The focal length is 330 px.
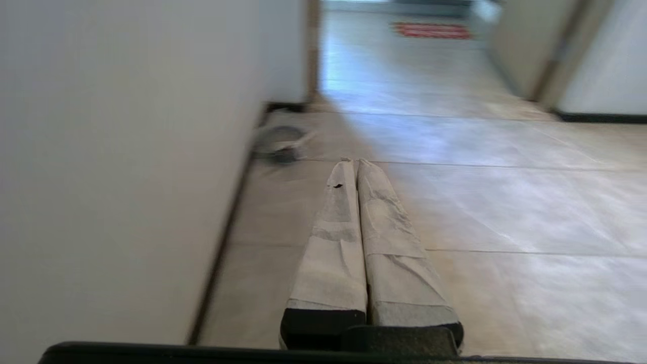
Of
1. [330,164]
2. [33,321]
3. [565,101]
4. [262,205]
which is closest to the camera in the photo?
[33,321]

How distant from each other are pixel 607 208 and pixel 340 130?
99.6 centimetres

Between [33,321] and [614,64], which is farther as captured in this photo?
[614,64]

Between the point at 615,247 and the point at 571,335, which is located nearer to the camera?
the point at 571,335

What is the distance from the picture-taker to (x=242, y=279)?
0.862 metres

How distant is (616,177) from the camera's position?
1.230 meters

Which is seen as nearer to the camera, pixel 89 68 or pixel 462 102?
pixel 89 68

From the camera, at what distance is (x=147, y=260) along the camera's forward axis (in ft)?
1.767

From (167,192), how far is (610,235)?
1.253 meters

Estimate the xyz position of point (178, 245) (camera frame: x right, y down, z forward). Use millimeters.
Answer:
(-289, 117, 654)

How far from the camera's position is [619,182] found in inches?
47.61

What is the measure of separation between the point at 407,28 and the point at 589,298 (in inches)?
93.39

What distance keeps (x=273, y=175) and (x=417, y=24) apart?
7.395ft

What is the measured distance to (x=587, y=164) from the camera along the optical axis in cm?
128.6

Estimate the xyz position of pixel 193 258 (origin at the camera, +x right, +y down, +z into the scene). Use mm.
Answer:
(-291, 158, 731)

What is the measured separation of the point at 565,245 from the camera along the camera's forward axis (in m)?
0.974

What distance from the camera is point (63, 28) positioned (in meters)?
0.352

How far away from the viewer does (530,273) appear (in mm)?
896

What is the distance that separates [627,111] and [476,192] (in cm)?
101.2

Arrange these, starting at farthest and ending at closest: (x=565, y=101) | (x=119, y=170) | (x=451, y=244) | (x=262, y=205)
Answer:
1. (x=565, y=101)
2. (x=262, y=205)
3. (x=451, y=244)
4. (x=119, y=170)

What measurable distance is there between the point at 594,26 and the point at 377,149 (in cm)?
103.3

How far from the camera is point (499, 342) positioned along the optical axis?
2.473 ft

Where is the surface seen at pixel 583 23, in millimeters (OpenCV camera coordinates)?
(1099, -695, 1378)
